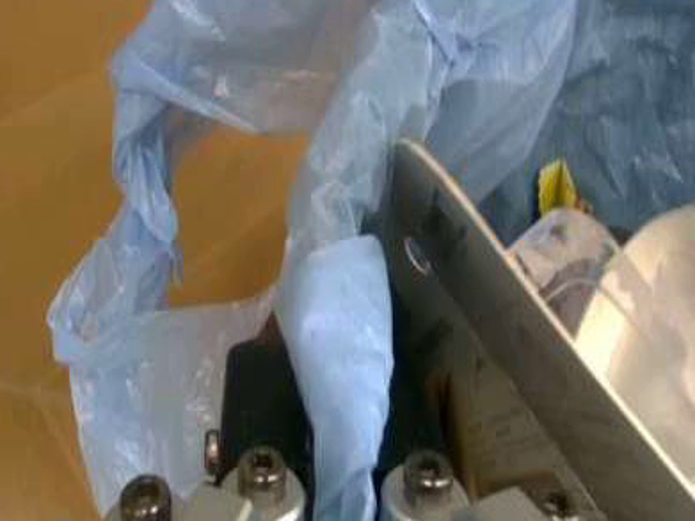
closest between the spot at [171, 100] and the spot at [75, 31]: The spot at [171, 100]
the spot at [450, 61] z distance from camera: 119 millimeters
the spot at [18, 153] depth: 353 millimeters
camera depth of the spot at [182, 32]: 128 millimeters
the spot at [496, 89] depth estimate: 129 millimeters
